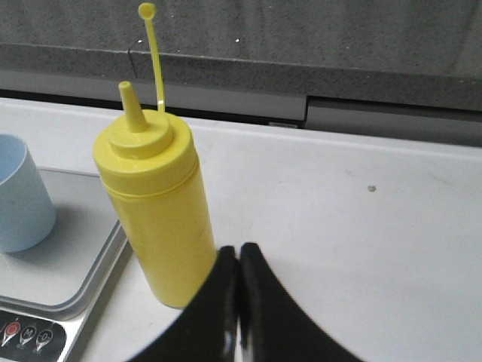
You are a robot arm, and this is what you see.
**What sign is the cup at (27, 210)'s horizontal offset from centre if leftward counts as positive, positive or negative?**
positive

**Suppose the picture is shown in a mirror. Does the cup at (27, 210) then appear on the right?**
yes

**To get the bottle at (146, 158) out of the picture by the shortest sideways route, do I slide it left or right?**
left

